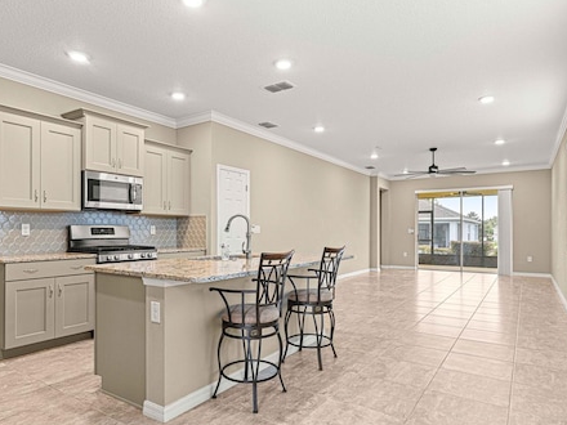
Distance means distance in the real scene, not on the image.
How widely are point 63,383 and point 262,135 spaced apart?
4.59m

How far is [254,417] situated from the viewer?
2.34 m

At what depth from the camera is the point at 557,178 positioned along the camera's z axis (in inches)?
294

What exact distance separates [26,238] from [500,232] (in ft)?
34.0

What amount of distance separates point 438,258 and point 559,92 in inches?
283

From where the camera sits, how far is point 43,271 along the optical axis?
3595 millimetres

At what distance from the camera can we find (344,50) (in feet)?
12.0

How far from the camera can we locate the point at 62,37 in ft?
11.0

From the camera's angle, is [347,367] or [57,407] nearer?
[57,407]

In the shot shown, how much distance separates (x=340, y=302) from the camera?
6.20m

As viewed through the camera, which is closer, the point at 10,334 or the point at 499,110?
the point at 10,334

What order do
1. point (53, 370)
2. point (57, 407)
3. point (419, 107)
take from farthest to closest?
point (419, 107) > point (53, 370) > point (57, 407)

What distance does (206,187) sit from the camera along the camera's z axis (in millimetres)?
5476

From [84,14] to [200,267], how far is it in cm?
212

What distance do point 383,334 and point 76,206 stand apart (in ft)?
12.0

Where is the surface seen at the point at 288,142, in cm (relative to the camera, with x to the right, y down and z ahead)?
(7, -125, 711)

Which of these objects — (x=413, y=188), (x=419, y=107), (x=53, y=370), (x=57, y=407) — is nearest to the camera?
(x=57, y=407)

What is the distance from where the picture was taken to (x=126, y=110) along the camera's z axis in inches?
203

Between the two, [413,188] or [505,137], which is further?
[413,188]

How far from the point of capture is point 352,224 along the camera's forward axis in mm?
9643

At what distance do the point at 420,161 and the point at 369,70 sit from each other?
5601 millimetres

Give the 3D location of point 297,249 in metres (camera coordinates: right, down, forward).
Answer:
(0.25, 0.70, 7.40)

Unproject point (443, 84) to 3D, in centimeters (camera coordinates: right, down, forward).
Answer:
(178, -142, 449)
